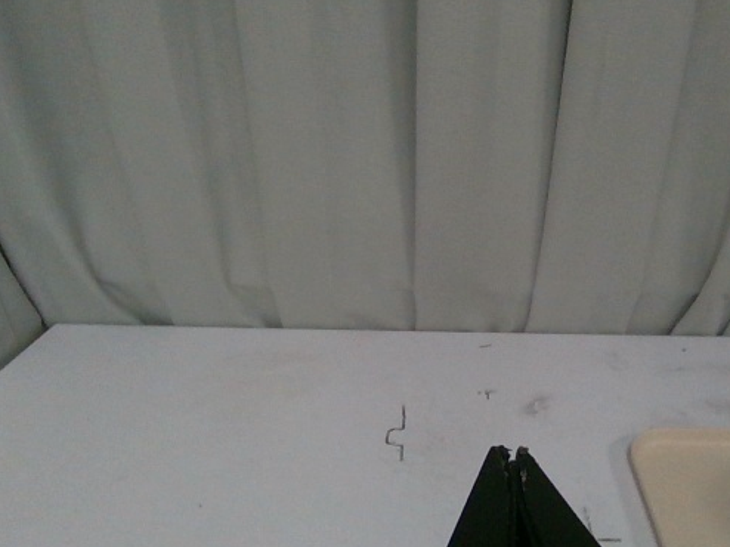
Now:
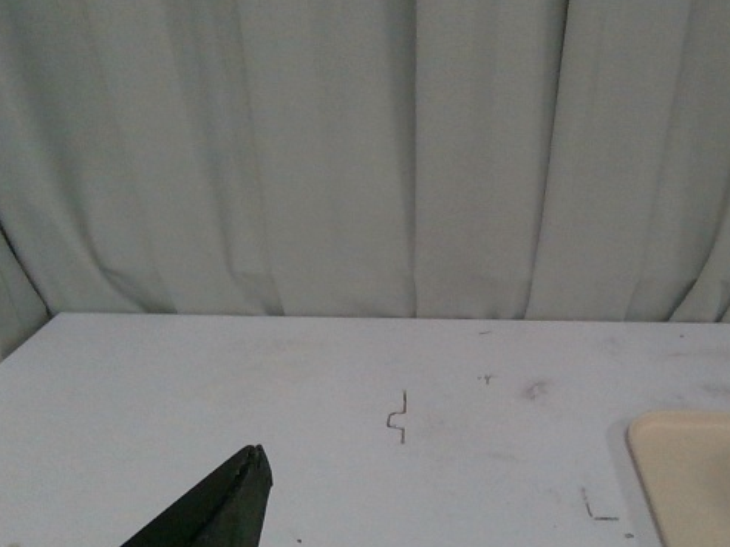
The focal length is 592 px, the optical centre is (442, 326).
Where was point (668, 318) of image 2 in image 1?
[670, 332]
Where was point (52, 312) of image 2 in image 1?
[47, 324]
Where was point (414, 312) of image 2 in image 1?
[413, 325]
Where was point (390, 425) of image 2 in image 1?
[389, 441]
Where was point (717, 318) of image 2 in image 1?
[719, 332]
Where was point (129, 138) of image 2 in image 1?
[126, 149]
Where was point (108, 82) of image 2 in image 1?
[105, 93]
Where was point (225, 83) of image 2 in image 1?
[223, 95]
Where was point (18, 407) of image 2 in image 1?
[11, 421]
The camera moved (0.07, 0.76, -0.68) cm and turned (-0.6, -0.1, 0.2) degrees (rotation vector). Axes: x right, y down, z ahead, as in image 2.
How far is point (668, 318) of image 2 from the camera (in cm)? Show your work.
Match in image 1: (670, 332)
Lens distortion: small
Corrected for the turn = (670, 332) rotated by (0.6, 0.1, -0.2) degrees = (671, 325)
Parallax in y = 325 - 318 = 7 px, too small to triangulate
Estimated depth ≈ 65.1 cm
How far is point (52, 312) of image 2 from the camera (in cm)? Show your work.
Match in image 1: (47, 324)
Lens distortion: small
Corrected for the turn = (47, 324) rotated by (0.6, 0.1, -0.2) degrees = (48, 319)
Parallax in y = 319 - 312 = 7 px, too small to triangulate
Estimated depth ≈ 64.2 cm
